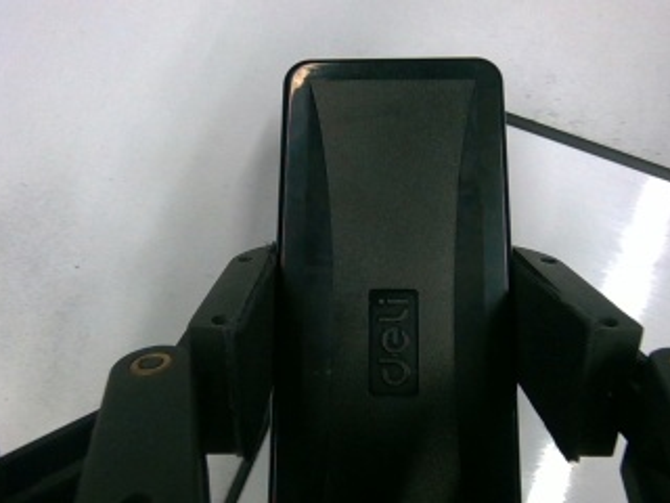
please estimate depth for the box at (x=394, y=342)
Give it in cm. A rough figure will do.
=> It's 8 cm away.
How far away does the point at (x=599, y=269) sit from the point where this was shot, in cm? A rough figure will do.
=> Looks like 12 cm.
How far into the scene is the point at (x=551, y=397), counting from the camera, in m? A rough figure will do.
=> The point at (x=551, y=397) sits about 0.07 m away.
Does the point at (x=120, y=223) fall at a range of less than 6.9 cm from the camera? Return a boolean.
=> false
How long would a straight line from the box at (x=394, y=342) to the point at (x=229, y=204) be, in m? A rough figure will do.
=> That's roughly 0.08 m.
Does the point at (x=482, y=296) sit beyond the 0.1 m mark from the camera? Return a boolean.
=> false
